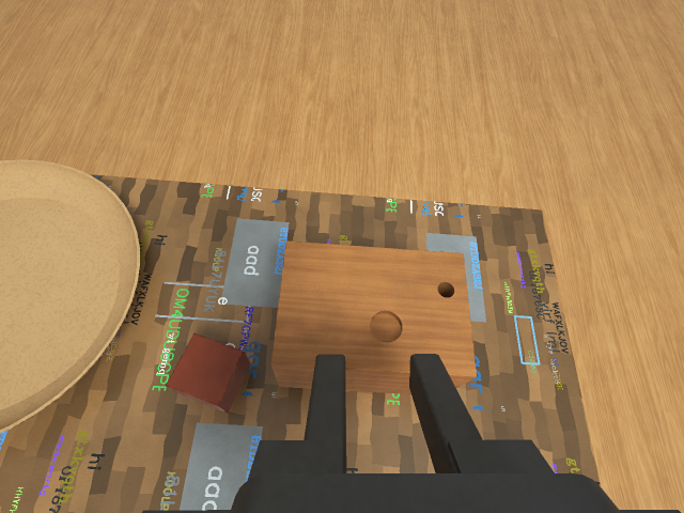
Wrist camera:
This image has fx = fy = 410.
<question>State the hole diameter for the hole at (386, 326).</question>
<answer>1.8 cm</answer>
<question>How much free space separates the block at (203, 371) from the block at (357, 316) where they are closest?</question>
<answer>2.1 cm</answer>
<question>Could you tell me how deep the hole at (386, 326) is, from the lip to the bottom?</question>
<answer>0.5 cm</answer>
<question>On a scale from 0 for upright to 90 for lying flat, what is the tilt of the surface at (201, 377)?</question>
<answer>90 degrees</answer>
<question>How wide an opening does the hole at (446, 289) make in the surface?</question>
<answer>1.0 cm</answer>
